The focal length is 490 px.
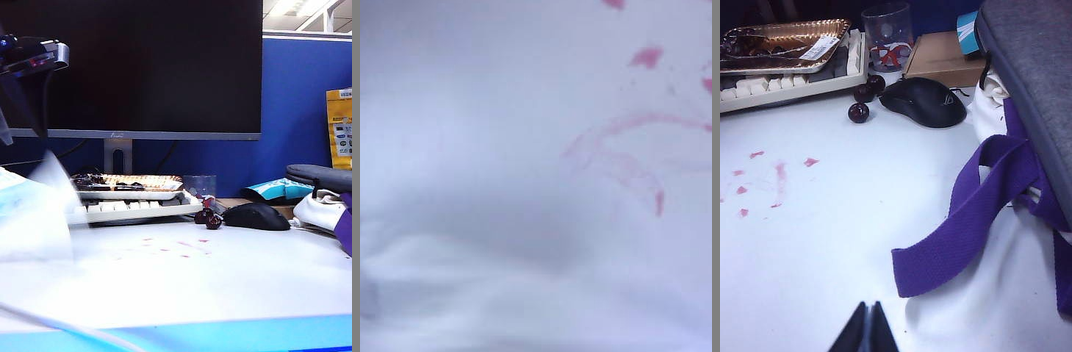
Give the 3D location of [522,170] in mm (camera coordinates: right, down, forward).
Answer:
(-7, -2, 249)

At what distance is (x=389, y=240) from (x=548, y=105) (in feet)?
0.339

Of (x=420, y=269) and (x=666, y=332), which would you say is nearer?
(x=420, y=269)

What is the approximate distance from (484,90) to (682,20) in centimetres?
10.9

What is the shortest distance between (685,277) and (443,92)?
6.11 inches

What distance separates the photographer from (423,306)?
9.37 inches

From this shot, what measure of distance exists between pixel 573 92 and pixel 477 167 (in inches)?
2.45

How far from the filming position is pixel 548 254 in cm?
25.0

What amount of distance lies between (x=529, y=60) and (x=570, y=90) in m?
0.026

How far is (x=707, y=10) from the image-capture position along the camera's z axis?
0.269 m

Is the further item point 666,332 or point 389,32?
point 666,332

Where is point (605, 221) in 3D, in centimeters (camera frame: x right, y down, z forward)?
(3.5, 2.3, 25.6)

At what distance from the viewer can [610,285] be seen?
0.255m

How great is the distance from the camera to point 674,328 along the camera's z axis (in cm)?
26.0

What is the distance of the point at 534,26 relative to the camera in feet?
0.826

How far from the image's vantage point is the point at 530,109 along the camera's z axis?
25.0 centimetres

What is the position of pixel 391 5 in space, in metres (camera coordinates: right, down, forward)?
(-0.070, -0.083, 0.239)

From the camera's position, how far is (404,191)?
9.38 inches

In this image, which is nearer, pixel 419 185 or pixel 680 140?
pixel 419 185

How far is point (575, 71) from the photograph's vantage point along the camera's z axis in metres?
0.255

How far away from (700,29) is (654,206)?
96mm
